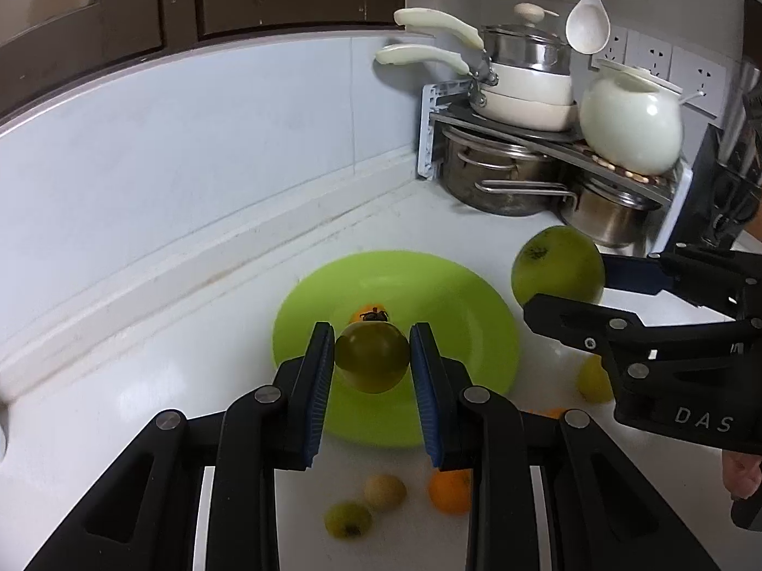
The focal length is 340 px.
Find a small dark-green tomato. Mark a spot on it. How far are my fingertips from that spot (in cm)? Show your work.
Where the fingertips would meet: at (371, 334), depth ≈ 13.1 cm
Small dark-green tomato: at (371, 357), depth ≈ 11.3 cm
Ahead = object depth − fingertip depth = 11.3 − 13.1 = -1.8 cm
Right of the fingertips ≈ 0.0 cm
Down from the fingertips ≈ 0.3 cm
Total distance = √(ahead² + right² + down²) = √((-1.8)² + 0.0² + 0.3²) = 1.8 cm
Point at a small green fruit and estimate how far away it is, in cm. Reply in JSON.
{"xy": [348, 521], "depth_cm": 15.4}
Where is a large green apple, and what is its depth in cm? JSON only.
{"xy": [556, 266], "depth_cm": 13.6}
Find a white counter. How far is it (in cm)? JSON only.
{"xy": [157, 368], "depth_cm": 26.3}
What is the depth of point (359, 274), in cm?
35.8
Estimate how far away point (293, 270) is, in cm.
38.5
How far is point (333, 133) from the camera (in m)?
0.425
